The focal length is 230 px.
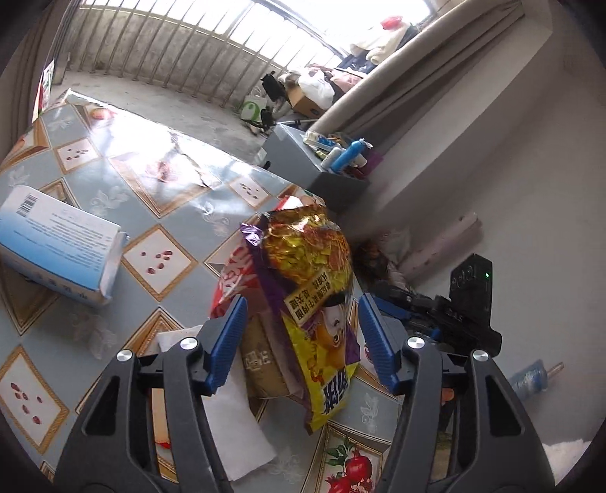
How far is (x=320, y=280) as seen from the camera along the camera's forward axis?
7.49 inches

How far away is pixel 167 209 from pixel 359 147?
2.875 ft

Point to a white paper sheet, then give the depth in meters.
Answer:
(235,429), 0.146 meters

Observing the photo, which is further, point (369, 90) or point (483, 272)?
point (369, 90)

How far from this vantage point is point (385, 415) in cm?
25.0

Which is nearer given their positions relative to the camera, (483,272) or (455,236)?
(483,272)

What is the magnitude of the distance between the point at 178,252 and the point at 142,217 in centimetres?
6.3

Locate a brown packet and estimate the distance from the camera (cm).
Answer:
(261,360), 17.2 cm

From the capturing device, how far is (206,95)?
5.392ft

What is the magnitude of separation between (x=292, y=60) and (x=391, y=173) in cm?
138.0

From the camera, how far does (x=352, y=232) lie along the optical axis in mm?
1512

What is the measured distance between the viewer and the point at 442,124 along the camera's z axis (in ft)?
3.559

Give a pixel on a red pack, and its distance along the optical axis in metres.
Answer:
[231, 280], 0.184 metres

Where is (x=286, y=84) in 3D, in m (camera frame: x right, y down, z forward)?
(-0.123, -1.108, 1.378)

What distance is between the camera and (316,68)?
1239 millimetres

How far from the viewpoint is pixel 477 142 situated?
1.096m

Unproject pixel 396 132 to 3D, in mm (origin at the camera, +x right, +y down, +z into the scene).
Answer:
(597, -710, 1311)

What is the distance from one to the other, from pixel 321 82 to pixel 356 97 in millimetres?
286

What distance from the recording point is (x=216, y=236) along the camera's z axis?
10.91 inches

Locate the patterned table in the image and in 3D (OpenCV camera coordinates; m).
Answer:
(171, 181), at (-0.184, -0.083, 0.277)

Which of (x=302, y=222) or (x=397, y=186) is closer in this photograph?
(x=302, y=222)
